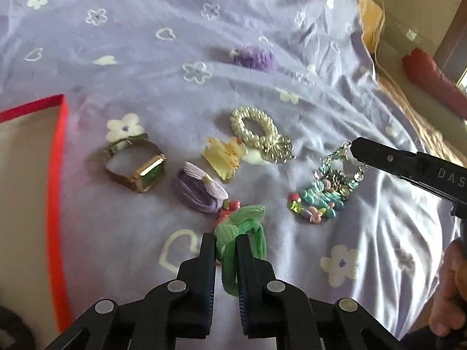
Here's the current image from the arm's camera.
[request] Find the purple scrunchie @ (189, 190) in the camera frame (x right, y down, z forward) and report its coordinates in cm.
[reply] (-3.0, 0.8, 20.2)
